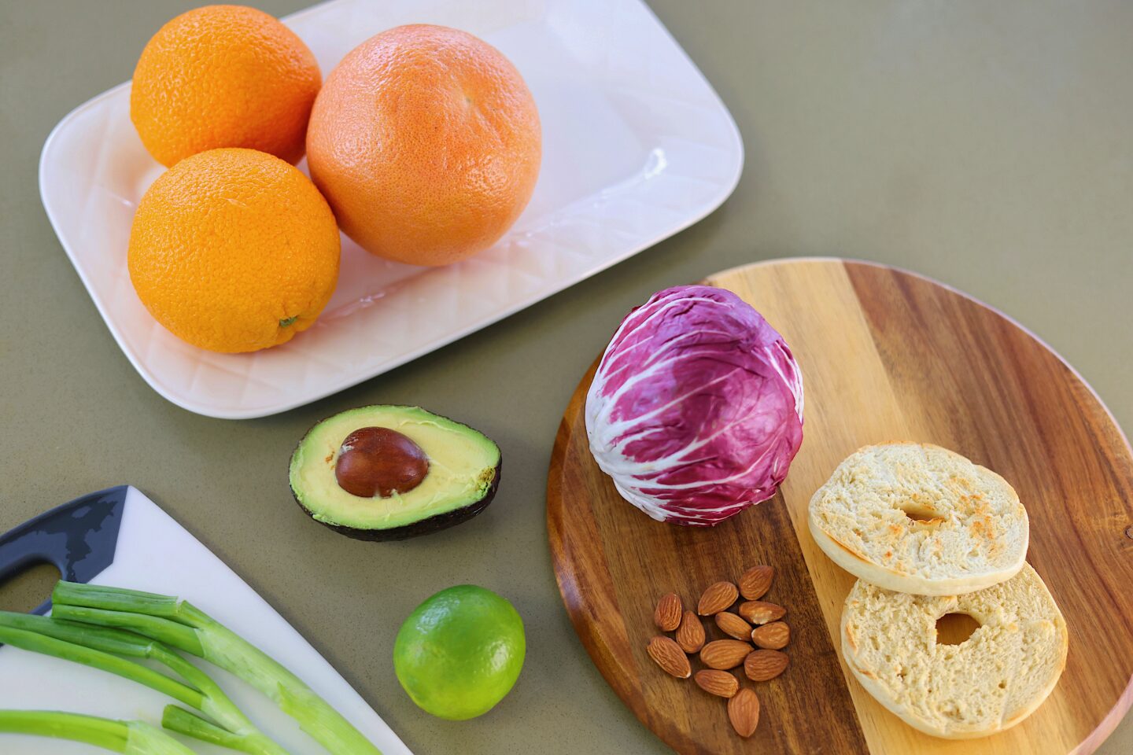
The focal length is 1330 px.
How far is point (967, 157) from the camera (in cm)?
85.3
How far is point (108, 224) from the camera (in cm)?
75.4
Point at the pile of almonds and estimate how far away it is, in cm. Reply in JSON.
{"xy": [725, 651], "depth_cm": 63.3}
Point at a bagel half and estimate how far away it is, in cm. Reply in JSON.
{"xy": [962, 668], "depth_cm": 61.4}
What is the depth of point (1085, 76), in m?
0.899
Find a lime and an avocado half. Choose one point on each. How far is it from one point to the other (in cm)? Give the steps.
Lime: pixel (460, 652), depth ≈ 58.8 cm
Avocado half: pixel (392, 472), depth ≈ 63.0 cm
Offset in the image plane ≈ 8.4 cm
Depth offset = 63.0 - 58.8 = 4.2 cm
Straight-line distance = sqrt(offset in the image plane^2 + depth offset^2) = sqrt(8.4^2 + 4.2^2) = 9.4 cm
